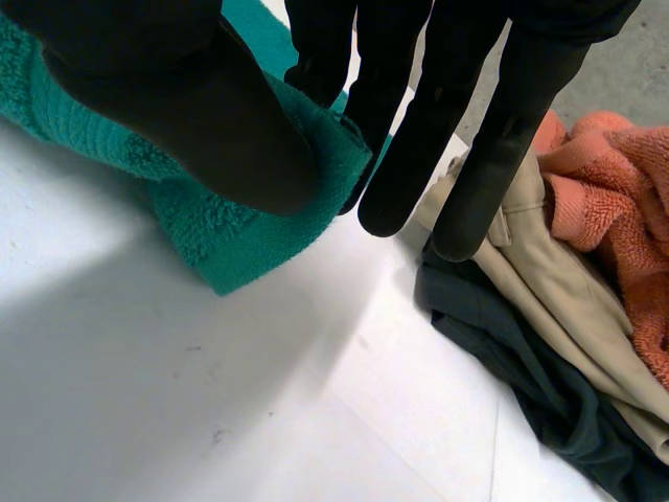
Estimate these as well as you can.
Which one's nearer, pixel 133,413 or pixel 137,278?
pixel 133,413

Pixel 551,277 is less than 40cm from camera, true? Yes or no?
yes

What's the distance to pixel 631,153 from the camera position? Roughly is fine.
22cm

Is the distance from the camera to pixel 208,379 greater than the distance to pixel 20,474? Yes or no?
yes

